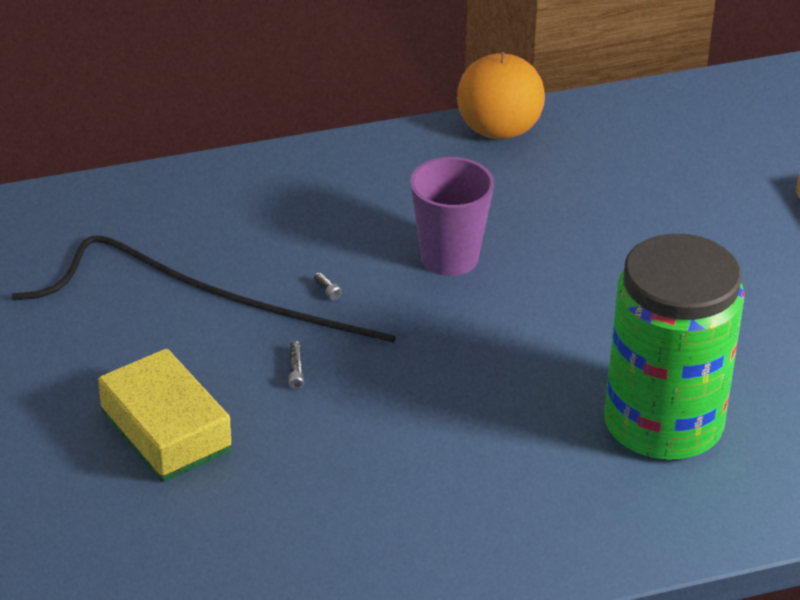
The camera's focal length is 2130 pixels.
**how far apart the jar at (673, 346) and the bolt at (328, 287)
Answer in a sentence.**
The segment joining the jar at (673, 346) and the bolt at (328, 287) has a length of 33 centimetres.

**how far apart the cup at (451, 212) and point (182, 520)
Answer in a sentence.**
The segment joining the cup at (451, 212) and point (182, 520) has a length of 34 centimetres.

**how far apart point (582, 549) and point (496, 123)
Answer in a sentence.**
The segment joining point (582, 549) and point (496, 123) has a length of 47 centimetres.

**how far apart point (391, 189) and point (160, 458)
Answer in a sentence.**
The segment joining point (391, 189) and point (160, 458) has a length of 39 centimetres.

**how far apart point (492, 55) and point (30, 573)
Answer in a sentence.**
The segment joining point (492, 55) and point (30, 573) has a length of 65 centimetres.

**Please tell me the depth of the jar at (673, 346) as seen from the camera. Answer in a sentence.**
The distance between the lens and the jar at (673, 346) is 149 centimetres.

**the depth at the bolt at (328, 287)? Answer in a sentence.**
The bolt at (328, 287) is at a depth of 169 centimetres.

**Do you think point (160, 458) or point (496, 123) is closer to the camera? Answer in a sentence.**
Between point (160, 458) and point (496, 123), the lens is nearest to point (160, 458).

